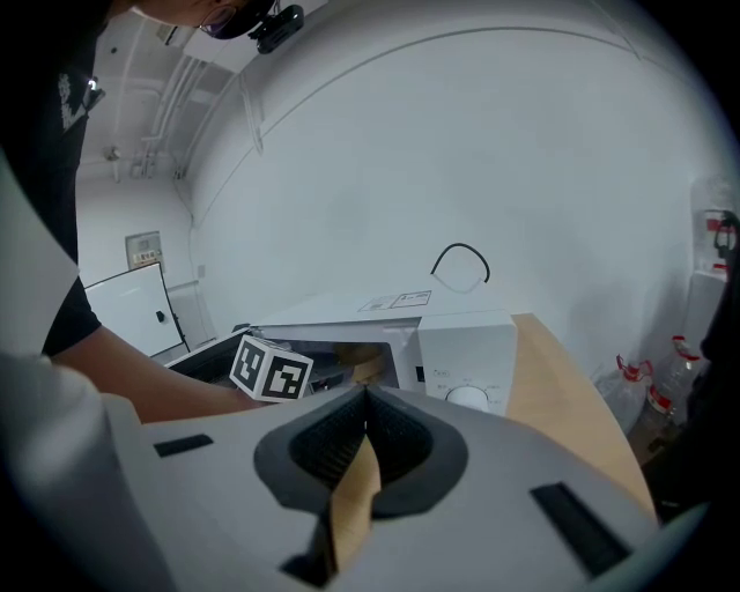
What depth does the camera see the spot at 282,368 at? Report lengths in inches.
Around 7.8 in
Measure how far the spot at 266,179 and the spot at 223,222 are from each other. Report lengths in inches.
Around 27.8 in
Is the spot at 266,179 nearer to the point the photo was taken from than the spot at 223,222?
Yes
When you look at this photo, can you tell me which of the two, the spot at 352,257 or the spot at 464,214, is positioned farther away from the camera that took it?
The spot at 352,257
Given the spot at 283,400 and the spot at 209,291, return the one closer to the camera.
The spot at 283,400
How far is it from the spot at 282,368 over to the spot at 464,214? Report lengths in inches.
Around 27.3 in
